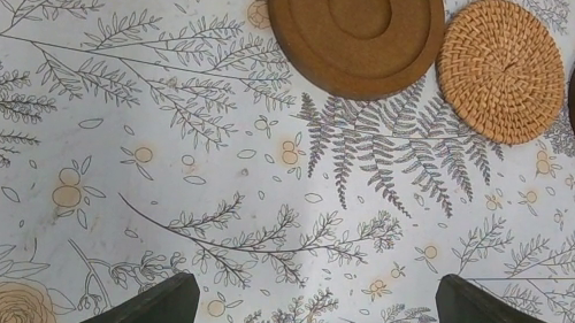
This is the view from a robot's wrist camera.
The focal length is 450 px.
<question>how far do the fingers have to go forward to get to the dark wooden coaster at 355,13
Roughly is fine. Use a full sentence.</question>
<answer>Depth-wise, along the approach, the dark wooden coaster at 355,13 lies in front of the fingers by 19 cm.</answer>
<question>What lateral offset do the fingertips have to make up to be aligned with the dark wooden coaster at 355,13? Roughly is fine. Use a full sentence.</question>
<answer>The side-to-side move that centers the gripper on the dark wooden coaster at 355,13 is 2 cm right.</answer>
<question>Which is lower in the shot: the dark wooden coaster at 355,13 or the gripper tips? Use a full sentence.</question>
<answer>In the shot, the gripper tips appear lower than the dark wooden coaster at 355,13.</answer>
